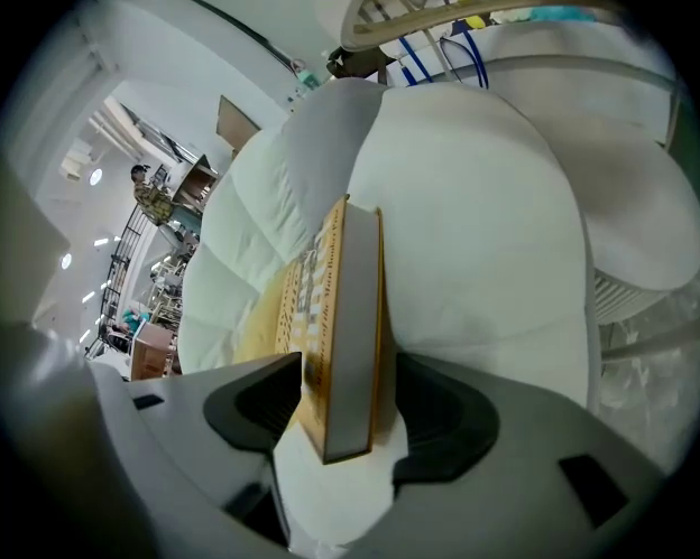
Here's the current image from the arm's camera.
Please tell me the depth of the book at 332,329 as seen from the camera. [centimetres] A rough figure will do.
I'd say 8 cm.
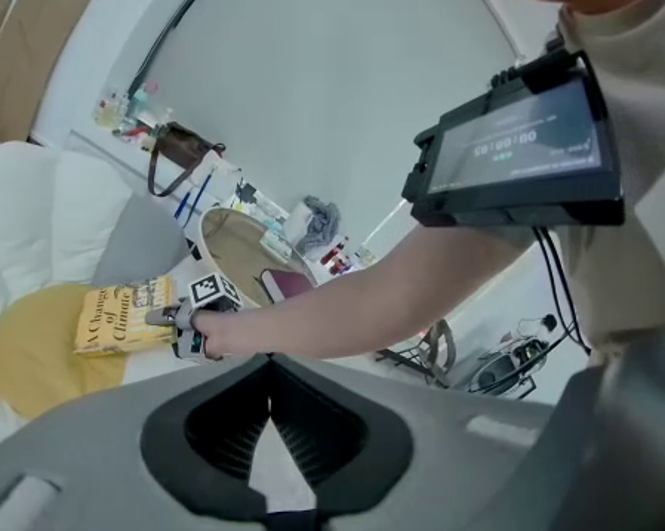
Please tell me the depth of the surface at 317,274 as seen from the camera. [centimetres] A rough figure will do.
I'd say 142 cm.
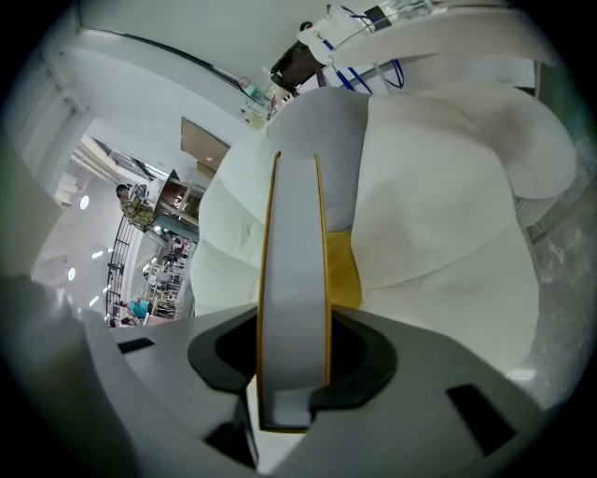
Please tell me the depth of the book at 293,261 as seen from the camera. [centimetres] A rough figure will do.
I'd say 8 cm.
